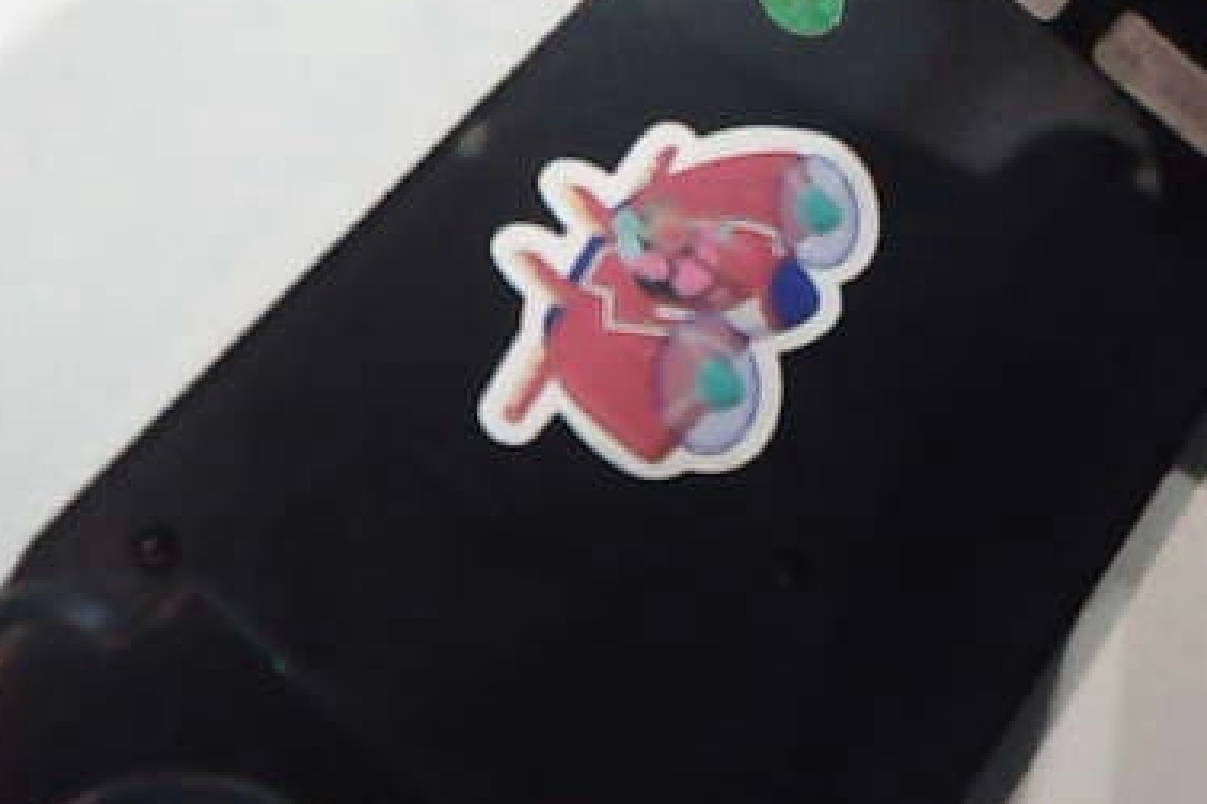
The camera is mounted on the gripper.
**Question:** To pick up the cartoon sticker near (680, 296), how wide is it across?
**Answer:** 3.5 cm.

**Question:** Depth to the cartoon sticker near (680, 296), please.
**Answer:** 14.8 cm.

